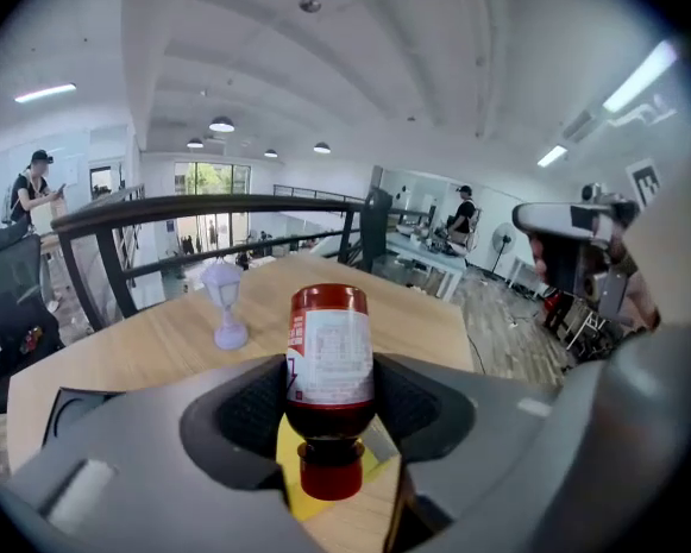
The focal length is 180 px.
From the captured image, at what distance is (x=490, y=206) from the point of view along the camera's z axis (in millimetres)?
4198

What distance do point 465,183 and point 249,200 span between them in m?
5.905

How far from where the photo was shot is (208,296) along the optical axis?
0.446 m

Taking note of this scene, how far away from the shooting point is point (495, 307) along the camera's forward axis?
264.7 centimetres

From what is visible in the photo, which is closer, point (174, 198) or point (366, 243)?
point (174, 198)

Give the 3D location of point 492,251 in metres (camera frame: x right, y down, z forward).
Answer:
(4.288, -0.687, 4.432)

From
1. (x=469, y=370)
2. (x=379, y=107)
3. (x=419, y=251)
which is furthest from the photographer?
(x=379, y=107)

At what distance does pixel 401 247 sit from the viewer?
4.970 feet

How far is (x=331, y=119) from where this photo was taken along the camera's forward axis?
16.520ft

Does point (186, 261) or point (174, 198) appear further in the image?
point (186, 261)

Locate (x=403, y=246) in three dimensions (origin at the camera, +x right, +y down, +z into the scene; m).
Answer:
(0.508, -0.256, 1.517)

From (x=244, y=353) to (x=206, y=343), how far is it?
95 millimetres

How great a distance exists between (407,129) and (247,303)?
6675 millimetres

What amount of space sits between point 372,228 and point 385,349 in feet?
3.074

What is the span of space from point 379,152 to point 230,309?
6.728m

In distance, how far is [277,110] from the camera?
427.8 cm

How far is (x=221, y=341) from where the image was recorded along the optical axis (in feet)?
1.061

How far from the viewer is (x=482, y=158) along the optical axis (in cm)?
387.0

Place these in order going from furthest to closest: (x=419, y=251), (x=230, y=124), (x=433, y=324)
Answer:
(x=230, y=124) → (x=419, y=251) → (x=433, y=324)

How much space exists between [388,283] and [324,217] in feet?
23.556

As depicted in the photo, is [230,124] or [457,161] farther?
[457,161]

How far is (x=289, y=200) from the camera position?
2.818ft

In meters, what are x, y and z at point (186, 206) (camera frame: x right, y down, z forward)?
(-0.562, -0.249, 0.471)
